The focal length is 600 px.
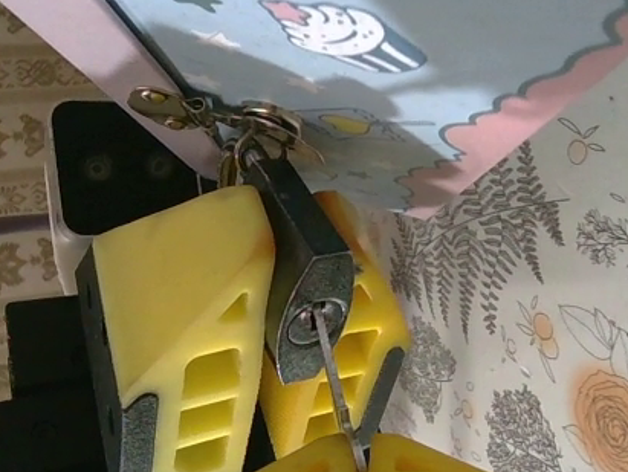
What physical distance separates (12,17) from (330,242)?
736 mm

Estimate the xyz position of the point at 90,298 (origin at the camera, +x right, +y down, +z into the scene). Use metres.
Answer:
(-0.045, 0.013, 0.124)

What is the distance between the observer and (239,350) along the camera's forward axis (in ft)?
0.35

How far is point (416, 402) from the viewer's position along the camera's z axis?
0.34 m

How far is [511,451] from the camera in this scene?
246mm

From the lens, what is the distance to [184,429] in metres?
0.11

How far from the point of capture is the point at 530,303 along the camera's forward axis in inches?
8.62

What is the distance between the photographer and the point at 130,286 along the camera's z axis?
0.11 metres

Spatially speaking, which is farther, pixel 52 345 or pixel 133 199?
pixel 133 199

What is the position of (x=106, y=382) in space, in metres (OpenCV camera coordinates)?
(-0.039, 0.027, 0.114)

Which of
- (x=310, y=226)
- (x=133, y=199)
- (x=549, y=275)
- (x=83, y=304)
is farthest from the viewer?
(x=549, y=275)

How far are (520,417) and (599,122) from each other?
0.409ft

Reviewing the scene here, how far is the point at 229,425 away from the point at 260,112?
2.37 inches

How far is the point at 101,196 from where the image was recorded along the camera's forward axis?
0.18 meters

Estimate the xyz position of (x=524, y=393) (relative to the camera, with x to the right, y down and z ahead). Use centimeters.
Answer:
(8.4, 6.3, 23.2)

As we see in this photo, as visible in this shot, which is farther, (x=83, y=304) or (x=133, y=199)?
(x=133, y=199)

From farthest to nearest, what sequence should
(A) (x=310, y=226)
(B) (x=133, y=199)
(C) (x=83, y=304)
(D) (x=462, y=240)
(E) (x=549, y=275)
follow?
1. (D) (x=462, y=240)
2. (E) (x=549, y=275)
3. (B) (x=133, y=199)
4. (C) (x=83, y=304)
5. (A) (x=310, y=226)

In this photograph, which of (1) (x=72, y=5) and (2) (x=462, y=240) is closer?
(1) (x=72, y=5)

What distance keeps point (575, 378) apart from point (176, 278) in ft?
0.51

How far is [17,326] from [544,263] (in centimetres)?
16.7

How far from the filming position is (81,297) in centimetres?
13.7

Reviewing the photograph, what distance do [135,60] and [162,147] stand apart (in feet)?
0.33

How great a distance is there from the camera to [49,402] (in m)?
0.15
